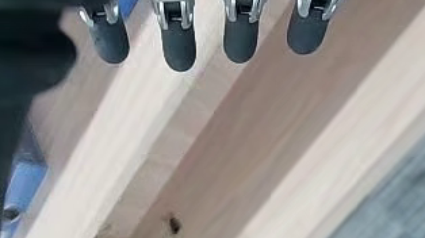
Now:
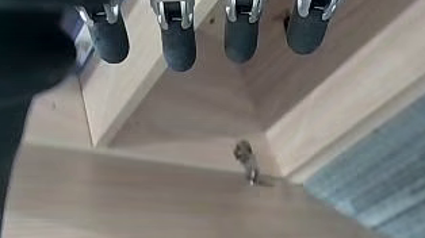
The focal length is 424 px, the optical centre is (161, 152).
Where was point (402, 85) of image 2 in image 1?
out of view
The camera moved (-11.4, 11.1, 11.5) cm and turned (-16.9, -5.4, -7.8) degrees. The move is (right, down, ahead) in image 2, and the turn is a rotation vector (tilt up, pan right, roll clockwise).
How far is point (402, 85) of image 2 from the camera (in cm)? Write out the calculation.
Same point in image 1: out of view, so can't triangulate
Estimated depth ~ 62.4 cm
